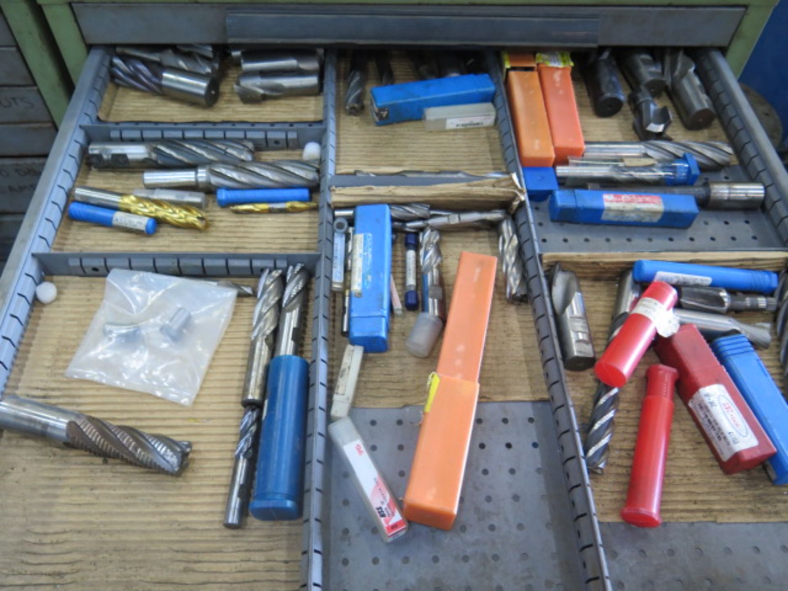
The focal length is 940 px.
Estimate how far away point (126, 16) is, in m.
0.849
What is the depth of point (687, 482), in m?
0.668
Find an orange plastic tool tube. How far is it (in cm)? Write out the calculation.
Location: (452, 399)
Edge pixels: (426, 524), (481, 255)
Span in the image = √((481 - 426)² + (524 - 255)²) = 275 px
Real span ≈ 19.6 cm
Depth = focal length × real span / span in the image = 940 × 19.6 / 275 = 67.0 cm
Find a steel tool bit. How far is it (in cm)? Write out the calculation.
Location: (607, 392)
Edge pixels: (592, 470), (630, 269)
Span in the image = √((630 - 592)² + (470 - 269)²) = 205 px
Real span ≈ 14.9 cm
Depth = focal length × real span / span in the image = 940 × 14.9 / 205 = 68.3 cm
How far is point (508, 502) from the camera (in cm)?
65.8
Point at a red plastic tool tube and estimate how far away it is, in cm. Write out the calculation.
Location: (651, 448)
Edge pixels: (640, 525), (663, 366)
Span in the image = √((663 - 640)² + (525 - 366)²) = 161 px
Real span ≈ 11.4 cm
Depth = focal length × real span / span in the image = 940 × 11.4 / 161 = 66.6 cm
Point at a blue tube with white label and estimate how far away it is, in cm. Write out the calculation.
Location: (623, 208)
Edge pixels: (549, 205), (697, 211)
Span in the image = √((697 - 549)² + (211 - 205)²) = 148 px
Real span ≈ 12.4 cm
Depth = focal length × real span / span in the image = 940 × 12.4 / 148 = 78.8 cm
